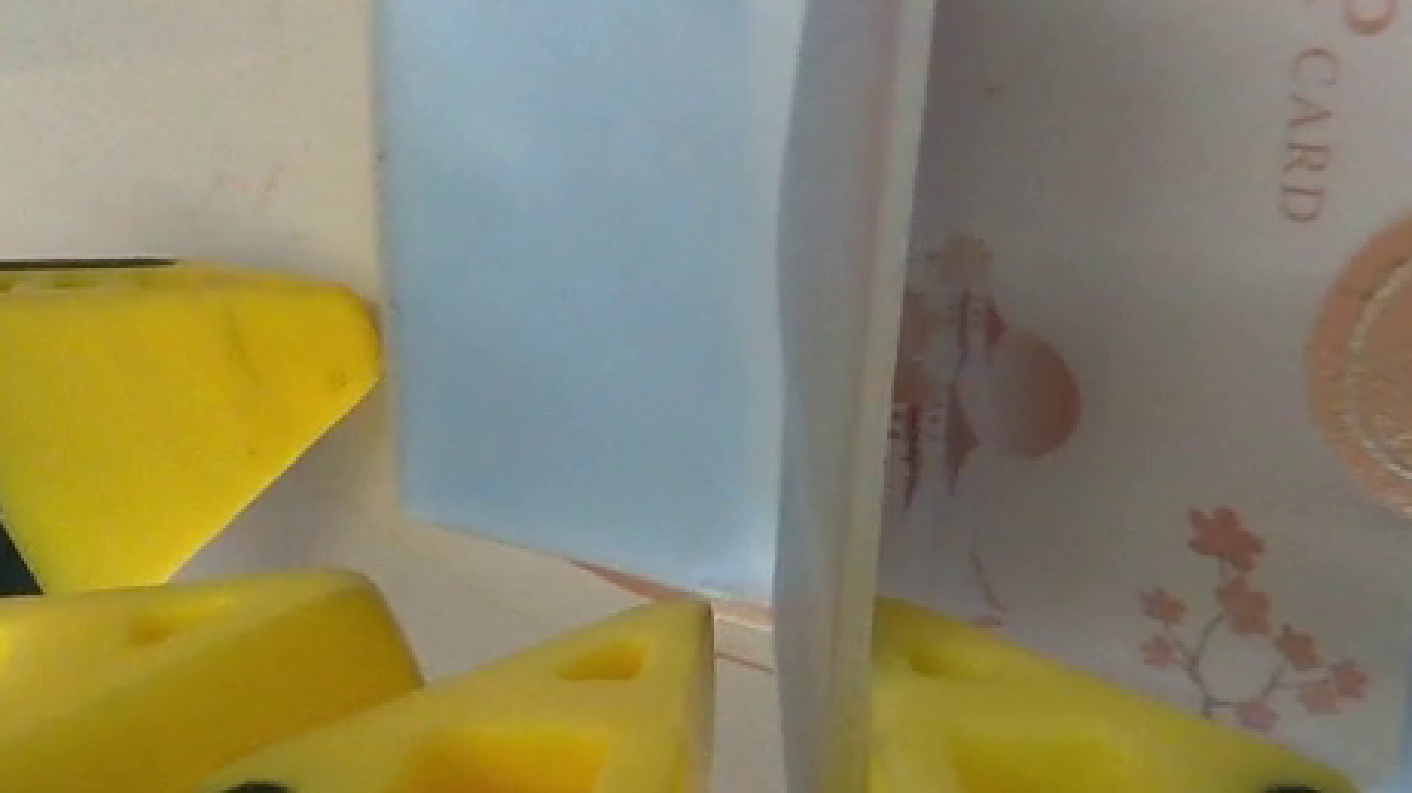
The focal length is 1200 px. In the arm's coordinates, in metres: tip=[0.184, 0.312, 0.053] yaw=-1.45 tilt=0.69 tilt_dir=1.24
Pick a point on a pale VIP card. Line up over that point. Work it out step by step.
Pale VIP card: pixel (1224, 111)
Spot straight below the gripper: (973, 518)
Offset right in the picture ≈ 0.022 m
Offset up in the picture ≈ 0.043 m
Picture right, in the arm's axes = (cos(yaw), sin(yaw)) = (cos(-1.45), sin(-1.45)) = (0.121, -0.993)
Picture up, in the arm's axes = (-sin(yaw), cos(yaw)) = (0.993, 0.121)
Move = offset right * picture right + offset up * picture up = 0.022 * (0.121, -0.993) + 0.043 * (0.993, 0.121) = (0.045, -0.017) m
New position = tip + move = (0.184, 0.312) + (0.045, -0.017) = (0.229, 0.295) m
Distance to move = sqrt(0.045^2 + (-0.017)^2) = 0.048 m
Lined up to begin with (within 0.02 m)? 0.048 >= 0.02, so no
